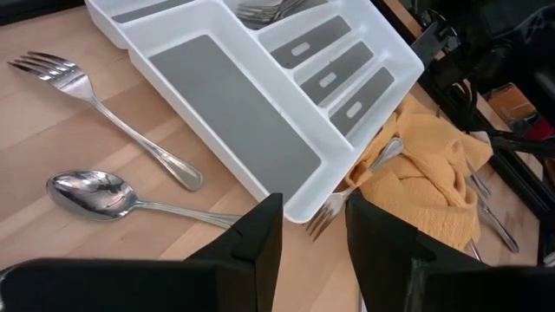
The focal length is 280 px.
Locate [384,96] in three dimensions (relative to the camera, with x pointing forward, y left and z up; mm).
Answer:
(452, -169, 101)

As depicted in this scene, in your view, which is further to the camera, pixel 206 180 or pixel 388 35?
pixel 388 35

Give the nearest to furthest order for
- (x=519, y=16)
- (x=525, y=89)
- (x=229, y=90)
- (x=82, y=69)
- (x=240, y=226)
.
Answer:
1. (x=240, y=226)
2. (x=82, y=69)
3. (x=229, y=90)
4. (x=519, y=16)
5. (x=525, y=89)

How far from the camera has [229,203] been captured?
10.95 inches

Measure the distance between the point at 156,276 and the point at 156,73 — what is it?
0.795 feet

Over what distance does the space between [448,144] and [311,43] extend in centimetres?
24.5

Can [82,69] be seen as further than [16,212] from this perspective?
Yes

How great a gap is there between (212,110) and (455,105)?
46.9 cm

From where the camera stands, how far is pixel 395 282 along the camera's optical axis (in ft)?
0.212

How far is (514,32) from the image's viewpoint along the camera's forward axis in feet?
1.351

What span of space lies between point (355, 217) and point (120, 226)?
8.36 inches

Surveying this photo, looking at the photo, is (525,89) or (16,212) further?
(525,89)

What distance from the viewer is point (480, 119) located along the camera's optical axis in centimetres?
54.7

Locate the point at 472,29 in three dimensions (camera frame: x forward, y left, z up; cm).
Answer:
(45.0, -31.1, 20.9)

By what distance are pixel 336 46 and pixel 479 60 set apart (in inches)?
9.54

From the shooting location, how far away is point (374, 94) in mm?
447

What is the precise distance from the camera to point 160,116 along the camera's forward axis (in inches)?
10.99

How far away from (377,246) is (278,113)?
0.928 ft

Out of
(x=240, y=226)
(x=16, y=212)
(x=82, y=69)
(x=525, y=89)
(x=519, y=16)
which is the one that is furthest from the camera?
(x=525, y=89)

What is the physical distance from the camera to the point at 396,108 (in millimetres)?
406

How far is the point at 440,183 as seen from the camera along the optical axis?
14.10 inches

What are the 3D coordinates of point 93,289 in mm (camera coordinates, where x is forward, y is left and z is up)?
(35, 24, -16)

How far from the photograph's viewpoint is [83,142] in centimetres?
23.9
